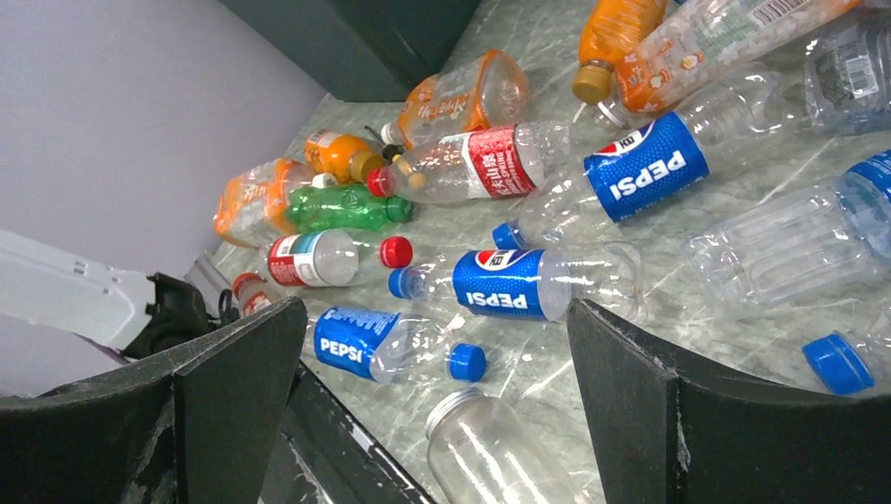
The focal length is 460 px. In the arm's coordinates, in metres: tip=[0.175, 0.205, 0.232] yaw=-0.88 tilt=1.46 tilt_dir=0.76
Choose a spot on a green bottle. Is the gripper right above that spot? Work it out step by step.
Green bottle: pixel (332, 207)
Going straight down, the gripper lands at: (625, 426)
Error right in the image ≈ -0.264 m
Error up in the image ≈ 0.257 m
Image right, in the arm's axes = (cos(yaw), sin(yaw)) = (cos(-0.88), sin(-0.88)) = (0.637, -0.771)
Image up, in the arm's axes = (-sin(yaw), cos(yaw)) = (0.771, 0.637)
Move = error right × image right + error up × image up = -0.264 × (0.637, -0.771) + 0.257 × (0.771, 0.637) = (0.030, 0.367) m
Goal = tip + move = (0.175, 0.205) + (0.030, 0.367) = (0.205, 0.572) m
Length of the move = √(0.030² + 0.367²) = 0.368 m
Lined up (within 0.02 m)? 0.368 ≥ 0.02, so no
